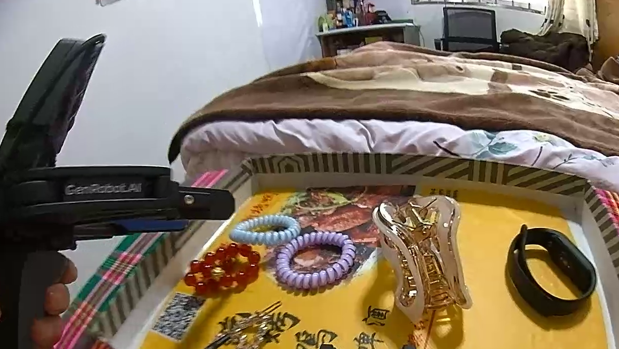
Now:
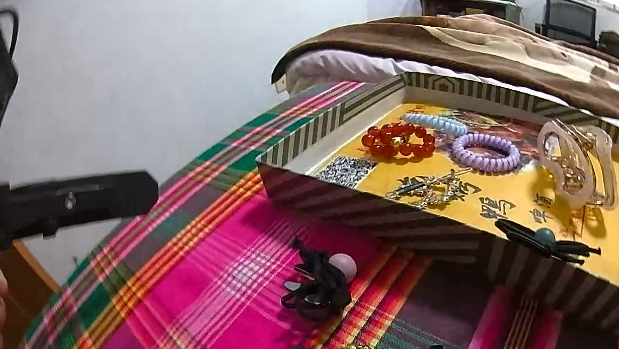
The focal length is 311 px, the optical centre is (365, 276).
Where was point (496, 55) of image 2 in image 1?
[385, 88]
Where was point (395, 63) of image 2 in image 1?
[275, 126]
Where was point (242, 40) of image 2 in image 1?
[144, 116]
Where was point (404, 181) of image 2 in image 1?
[224, 324]
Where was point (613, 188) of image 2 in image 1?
[460, 288]
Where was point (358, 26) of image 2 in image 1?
[241, 89]
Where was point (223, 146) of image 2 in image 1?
[97, 279]
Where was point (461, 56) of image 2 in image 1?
[346, 100]
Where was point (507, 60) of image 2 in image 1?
[395, 92]
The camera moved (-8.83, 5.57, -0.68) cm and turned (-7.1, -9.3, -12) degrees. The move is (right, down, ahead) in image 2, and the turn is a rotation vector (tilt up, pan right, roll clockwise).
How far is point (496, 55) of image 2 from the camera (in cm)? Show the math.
Match in image 1: (385, 88)
Lens distortion: too large to triangulate
Depth by eye ≈ 64.5 cm
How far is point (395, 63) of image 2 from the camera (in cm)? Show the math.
Match in image 1: (275, 126)
Lens distortion: too large to triangulate
Depth by eye ≈ 57.7 cm
